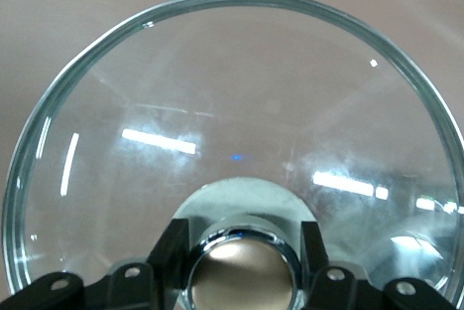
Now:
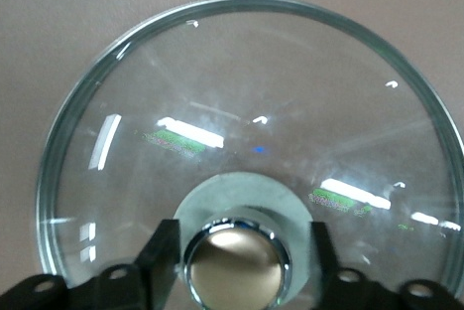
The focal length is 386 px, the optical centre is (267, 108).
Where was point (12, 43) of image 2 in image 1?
[6, 64]
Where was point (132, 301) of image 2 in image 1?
on the gripper
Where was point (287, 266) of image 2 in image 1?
moved
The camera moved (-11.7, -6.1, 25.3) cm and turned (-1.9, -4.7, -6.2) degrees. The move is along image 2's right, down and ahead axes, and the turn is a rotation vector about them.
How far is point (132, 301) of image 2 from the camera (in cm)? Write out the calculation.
Match in image 1: it moves with the camera, so can't triangulate
Depth ≈ 9.7 cm
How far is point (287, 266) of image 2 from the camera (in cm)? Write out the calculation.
Match in image 1: it moved, so can't triangulate
Depth ≈ 15.3 cm
